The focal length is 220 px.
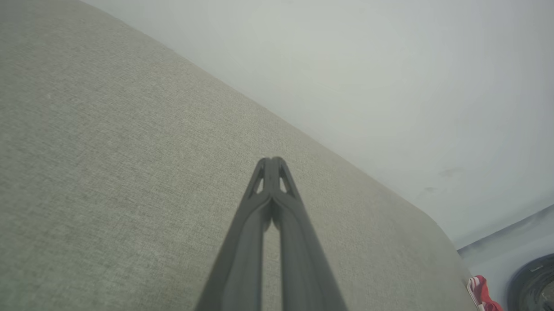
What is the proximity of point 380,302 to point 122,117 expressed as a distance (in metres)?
0.354

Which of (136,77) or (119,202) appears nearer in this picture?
(119,202)

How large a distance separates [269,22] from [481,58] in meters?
0.554

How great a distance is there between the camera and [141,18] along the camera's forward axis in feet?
1.670

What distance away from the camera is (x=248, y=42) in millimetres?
533

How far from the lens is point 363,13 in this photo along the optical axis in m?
0.487

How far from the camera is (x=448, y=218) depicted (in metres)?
0.914

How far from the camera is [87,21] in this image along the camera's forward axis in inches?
11.98

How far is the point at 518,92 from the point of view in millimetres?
581

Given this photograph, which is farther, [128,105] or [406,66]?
[406,66]

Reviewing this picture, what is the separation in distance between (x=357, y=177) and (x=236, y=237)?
44.9cm

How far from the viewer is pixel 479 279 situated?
0.437 m

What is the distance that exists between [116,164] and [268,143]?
20.7 centimetres

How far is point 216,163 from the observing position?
253 mm

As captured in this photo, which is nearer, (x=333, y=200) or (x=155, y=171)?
(x=155, y=171)

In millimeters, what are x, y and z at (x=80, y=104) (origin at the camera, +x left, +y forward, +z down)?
(186, 202, -48)

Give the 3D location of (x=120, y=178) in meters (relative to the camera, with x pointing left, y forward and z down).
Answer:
(0.128, 0.181, 0.019)

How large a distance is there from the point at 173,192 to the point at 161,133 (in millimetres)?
73

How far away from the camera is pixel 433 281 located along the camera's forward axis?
1.201 feet

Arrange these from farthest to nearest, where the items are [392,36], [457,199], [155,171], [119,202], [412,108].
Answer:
1. [457,199]
2. [412,108]
3. [392,36]
4. [155,171]
5. [119,202]

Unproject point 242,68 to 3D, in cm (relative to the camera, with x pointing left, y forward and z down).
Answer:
(9.0, 57.1, -22.9)

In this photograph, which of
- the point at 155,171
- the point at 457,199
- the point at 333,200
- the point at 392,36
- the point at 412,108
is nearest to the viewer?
the point at 155,171

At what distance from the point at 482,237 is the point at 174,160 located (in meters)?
1.378
